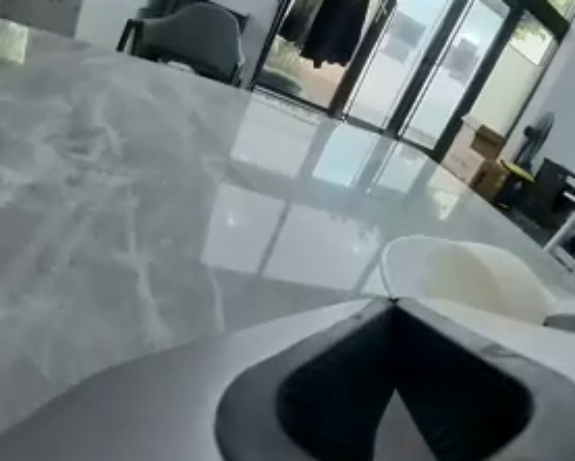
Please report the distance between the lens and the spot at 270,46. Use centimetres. Approximately 276.8 centimetres.
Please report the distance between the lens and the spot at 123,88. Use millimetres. Approximately 383 millimetres.
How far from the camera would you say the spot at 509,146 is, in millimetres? Approximately 3497 millimetres.
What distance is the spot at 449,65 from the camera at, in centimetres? Approximately 309.5 centimetres.
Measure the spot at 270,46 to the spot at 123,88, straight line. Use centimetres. Approximately 285.5 centimetres.
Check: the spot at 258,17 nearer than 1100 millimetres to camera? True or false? False.
